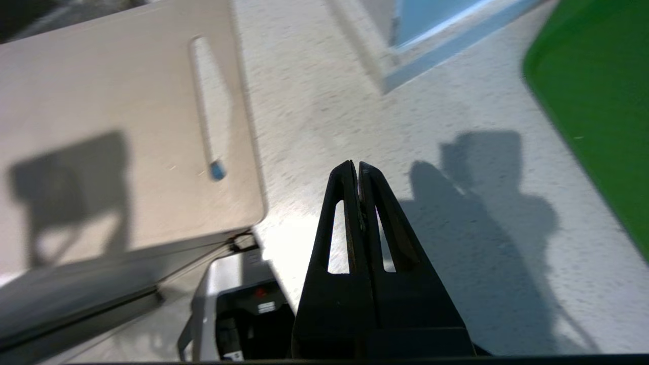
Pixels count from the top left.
1. Camera distance of point (576, 199)?
a: 7.2 inches
b: 3.2 inches
c: 4.8 inches
d: 10.9 inches
d
2. I need the actual distance from point (84, 76) to point (41, 189), not the on-screen one.
a: 4.8 inches
b: 13.1 inches
c: 2.9 inches
d: 7.9 inches
a
3. Kindly provide the distance between point (86, 137) and point (439, 230).
a: 5.7 inches
b: 3.7 inches
c: 13.7 inches
d: 8.8 inches
c
4. So how far away from us is point (84, 76) in this picture?
a: 12.9 inches
b: 6.0 inches
c: 28.1 inches
d: 61.0 inches
a
5. Is point (439, 230) more distant from the camera than 6.5 inches?
a: Yes
b: No
a
6. Tell me the distance between point (93, 171) and point (576, 199).
a: 7.9 inches
b: 11.7 inches
c: 17.4 inches
c
